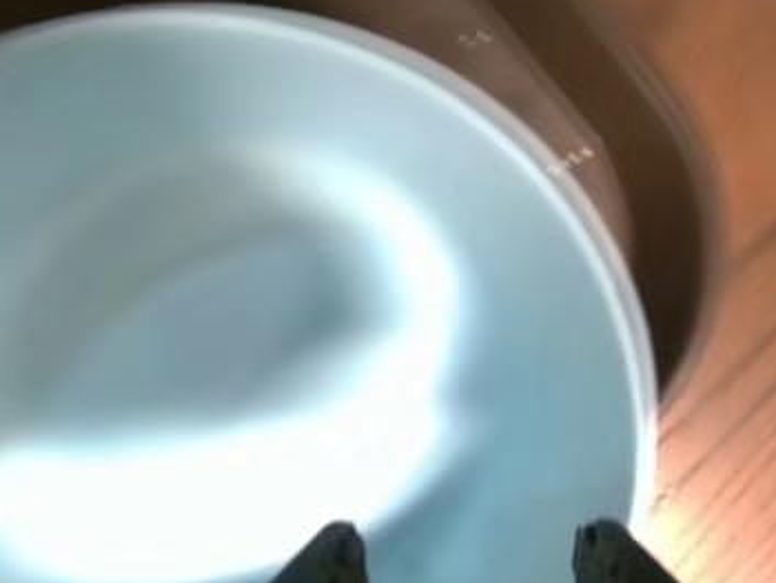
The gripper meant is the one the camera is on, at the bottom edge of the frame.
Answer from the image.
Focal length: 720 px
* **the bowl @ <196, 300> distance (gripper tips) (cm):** 6.5
